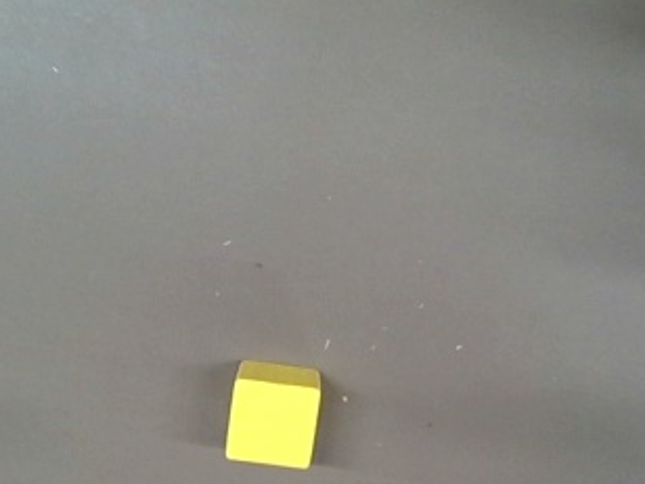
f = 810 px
| the block @ column 277, row 397 est. width | 5.1 centimetres |
